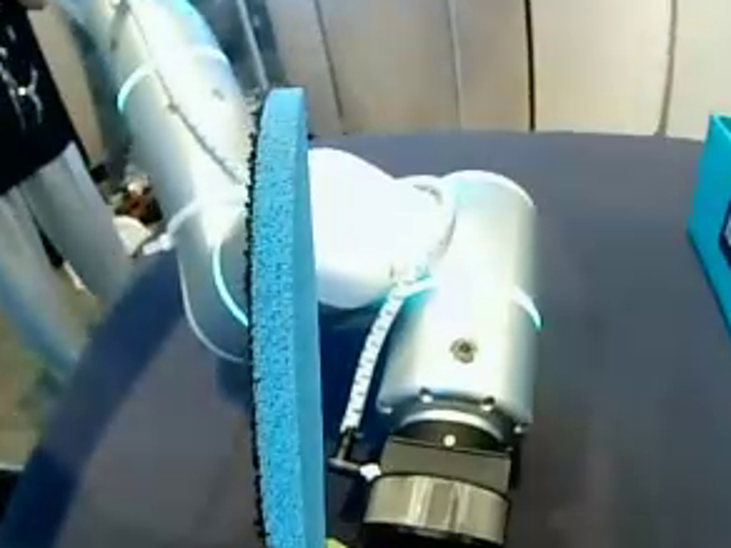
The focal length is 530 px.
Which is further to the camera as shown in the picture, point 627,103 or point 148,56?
point 627,103

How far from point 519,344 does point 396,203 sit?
0.113m

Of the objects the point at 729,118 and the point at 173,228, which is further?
the point at 729,118

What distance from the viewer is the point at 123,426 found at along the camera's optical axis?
0.417 meters

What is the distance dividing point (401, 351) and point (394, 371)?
13mm

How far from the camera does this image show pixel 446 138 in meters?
0.723

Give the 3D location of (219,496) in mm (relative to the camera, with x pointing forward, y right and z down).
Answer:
(356, -108, 165)

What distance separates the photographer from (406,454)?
242 mm

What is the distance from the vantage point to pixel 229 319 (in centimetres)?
34.7

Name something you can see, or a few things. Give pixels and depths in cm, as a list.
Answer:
- insole (279,364): 7.4 cm

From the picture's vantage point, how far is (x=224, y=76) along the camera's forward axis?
38.9cm

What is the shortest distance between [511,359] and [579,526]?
13.1 centimetres

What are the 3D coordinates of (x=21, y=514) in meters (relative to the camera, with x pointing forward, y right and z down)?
(0.352, -0.299, 0.202)

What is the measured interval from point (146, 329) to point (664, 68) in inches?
80.84

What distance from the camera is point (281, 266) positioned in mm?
76

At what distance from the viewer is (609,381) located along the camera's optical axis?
0.385 metres

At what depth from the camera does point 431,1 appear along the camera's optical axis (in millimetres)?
1586

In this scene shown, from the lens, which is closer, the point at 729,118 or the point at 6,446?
the point at 729,118
